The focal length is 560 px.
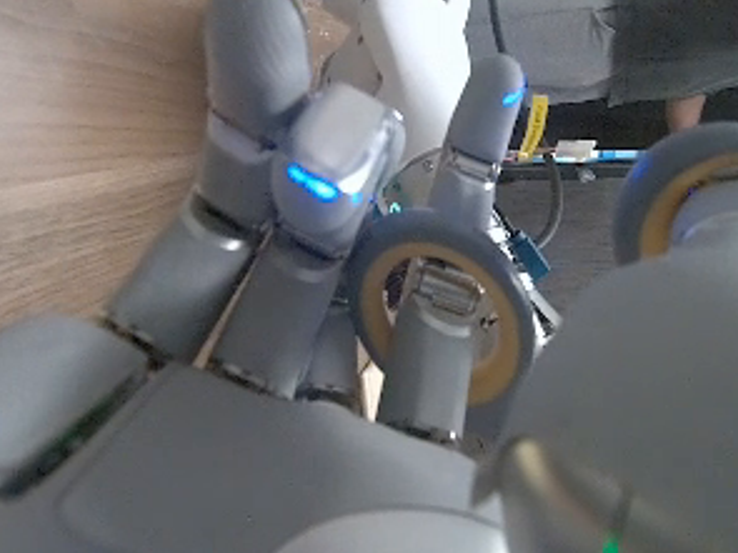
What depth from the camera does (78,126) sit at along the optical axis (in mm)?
259

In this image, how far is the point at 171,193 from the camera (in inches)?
12.60

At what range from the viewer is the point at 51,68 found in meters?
0.245

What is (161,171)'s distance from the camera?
1.024ft

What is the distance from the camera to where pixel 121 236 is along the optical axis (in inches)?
11.21

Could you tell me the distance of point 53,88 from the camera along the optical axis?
0.807 ft

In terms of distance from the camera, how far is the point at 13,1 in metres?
0.227

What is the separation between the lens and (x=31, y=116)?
0.236 m
